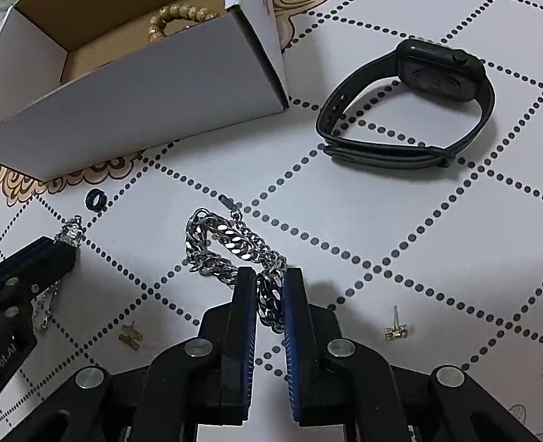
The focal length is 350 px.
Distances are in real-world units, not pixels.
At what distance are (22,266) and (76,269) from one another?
3.7 centimetres

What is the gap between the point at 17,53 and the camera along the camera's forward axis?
0.18m

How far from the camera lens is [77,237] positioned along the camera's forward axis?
7.31 inches

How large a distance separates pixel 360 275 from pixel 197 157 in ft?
0.32

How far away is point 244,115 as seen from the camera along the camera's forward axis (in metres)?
0.16

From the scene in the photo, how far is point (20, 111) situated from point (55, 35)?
5.28 inches

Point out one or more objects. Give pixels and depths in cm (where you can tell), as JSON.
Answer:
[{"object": "chunky silver chain", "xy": [225, 243]}, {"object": "black smartwatch", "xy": [415, 102], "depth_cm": 14.6}]

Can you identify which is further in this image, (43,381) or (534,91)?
(43,381)

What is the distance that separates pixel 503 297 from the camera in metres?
0.12

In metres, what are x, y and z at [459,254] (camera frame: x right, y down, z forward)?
(0.075, 0.015, 0.128)

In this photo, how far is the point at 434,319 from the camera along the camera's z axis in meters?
0.13

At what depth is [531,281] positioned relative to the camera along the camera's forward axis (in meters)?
0.12

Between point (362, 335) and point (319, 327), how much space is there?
0.05 metres

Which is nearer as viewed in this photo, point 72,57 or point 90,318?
point 90,318

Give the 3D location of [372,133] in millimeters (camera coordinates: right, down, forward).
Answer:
(45, -38, 149)

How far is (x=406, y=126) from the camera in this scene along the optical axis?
5.70 inches

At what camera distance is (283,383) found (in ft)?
0.45

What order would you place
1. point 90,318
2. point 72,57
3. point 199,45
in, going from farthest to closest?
point 72,57 > point 90,318 > point 199,45
